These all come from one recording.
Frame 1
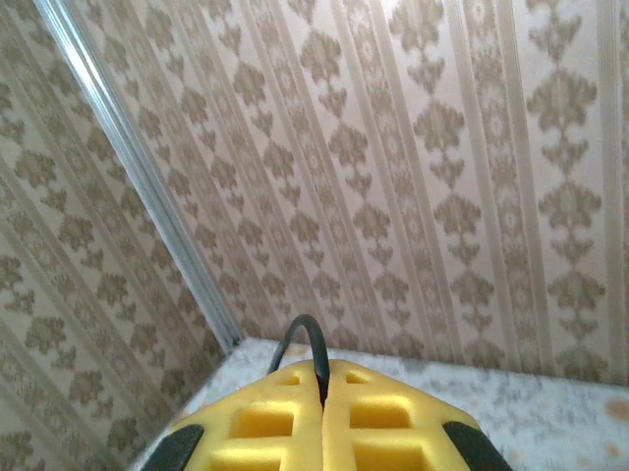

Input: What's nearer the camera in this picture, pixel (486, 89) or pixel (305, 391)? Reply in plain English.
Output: Between pixel (305, 391) and pixel (486, 89), the nearer to the camera turns out to be pixel (305, 391).
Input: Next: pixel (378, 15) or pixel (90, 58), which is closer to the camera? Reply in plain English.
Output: The nearer to the camera, of pixel (378, 15) and pixel (90, 58), is pixel (378, 15).
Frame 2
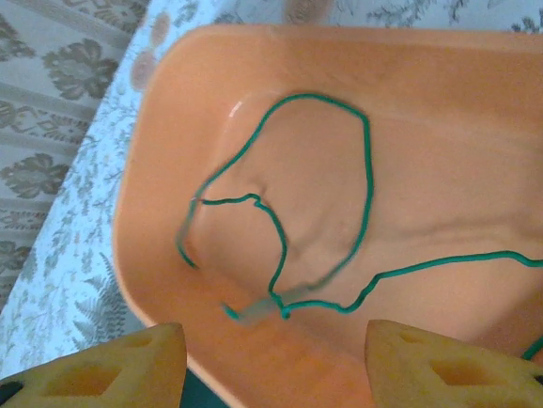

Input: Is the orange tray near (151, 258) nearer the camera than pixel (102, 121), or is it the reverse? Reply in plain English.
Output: Between the orange tray near (151, 258) and pixel (102, 121), the one closer to the camera is the orange tray near (151, 258).
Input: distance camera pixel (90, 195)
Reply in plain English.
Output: Relative to the camera, pixel (90, 195) sits at a depth of 38.3 cm.
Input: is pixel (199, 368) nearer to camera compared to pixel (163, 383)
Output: No.
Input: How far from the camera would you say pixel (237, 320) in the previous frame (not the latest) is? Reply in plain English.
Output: The depth of pixel (237, 320) in the previous frame (not the latest) is 100.2 cm.
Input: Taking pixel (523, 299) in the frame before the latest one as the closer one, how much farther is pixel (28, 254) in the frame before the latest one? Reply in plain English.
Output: The depth gap between pixel (523, 299) in the frame before the latest one and the farther pixel (28, 254) in the frame before the latest one is 9.0 cm.
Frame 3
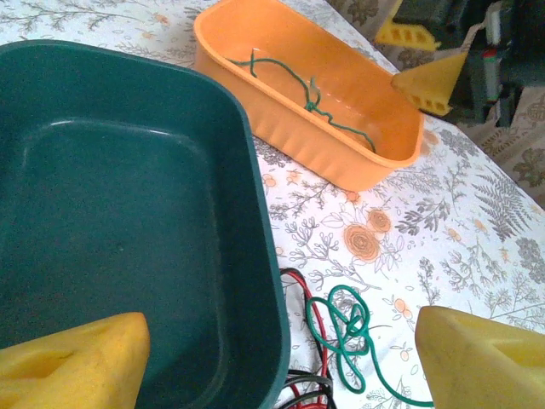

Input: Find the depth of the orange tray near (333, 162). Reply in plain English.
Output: The orange tray near (333, 162) lies at roughly 31.2 cm from the camera.
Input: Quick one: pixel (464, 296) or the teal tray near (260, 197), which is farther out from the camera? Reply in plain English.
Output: Measured from the camera, the farther of the teal tray near (260, 197) and pixel (464, 296) is pixel (464, 296).
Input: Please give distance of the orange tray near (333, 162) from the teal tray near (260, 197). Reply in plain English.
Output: The orange tray near (333, 162) and the teal tray near (260, 197) sit about 12.6 cm from each other.
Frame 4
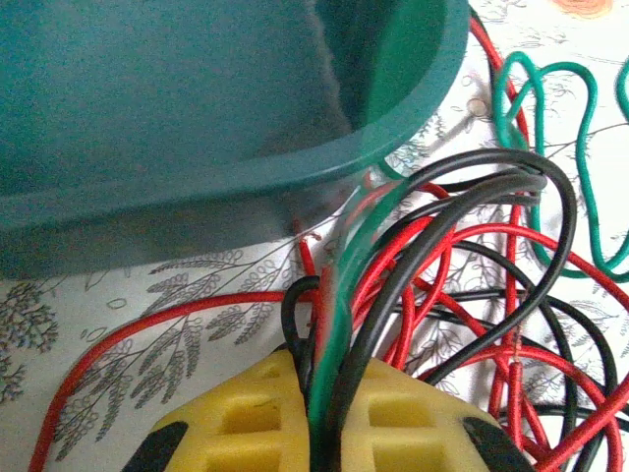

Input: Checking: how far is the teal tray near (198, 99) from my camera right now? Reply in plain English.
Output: Measured from the camera, the teal tray near (198, 99) is 14.1 cm away.
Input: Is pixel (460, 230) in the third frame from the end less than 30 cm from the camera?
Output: Yes.
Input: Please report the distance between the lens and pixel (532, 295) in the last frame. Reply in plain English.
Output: Relative to the camera, pixel (532, 295) in the last frame sits at a depth of 10.2 cm.
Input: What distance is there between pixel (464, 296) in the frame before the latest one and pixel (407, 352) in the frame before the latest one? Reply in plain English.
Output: Measured in 3D, the distance from pixel (464, 296) in the frame before the latest one to pixel (407, 352) in the frame before the latest one is 10.6 cm.
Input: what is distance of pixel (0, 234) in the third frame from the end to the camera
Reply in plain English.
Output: From the lens, pixel (0, 234) in the third frame from the end is about 44.9 cm away.
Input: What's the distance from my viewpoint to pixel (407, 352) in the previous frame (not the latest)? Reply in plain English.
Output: The camera is separated from pixel (407, 352) in the previous frame (not the latest) by 27.0 cm.
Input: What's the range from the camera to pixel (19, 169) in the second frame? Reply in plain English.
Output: The distance from the camera to pixel (19, 169) in the second frame is 40.4 cm.
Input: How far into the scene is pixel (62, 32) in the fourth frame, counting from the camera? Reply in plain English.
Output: The camera sees pixel (62, 32) in the fourth frame at a depth of 14.6 cm.
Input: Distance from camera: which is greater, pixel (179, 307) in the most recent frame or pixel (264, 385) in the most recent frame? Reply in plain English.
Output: Looking at pixel (179, 307) in the most recent frame and pixel (264, 385) in the most recent frame, the one further back is pixel (179, 307) in the most recent frame.
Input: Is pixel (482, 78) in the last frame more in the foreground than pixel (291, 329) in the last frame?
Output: No.
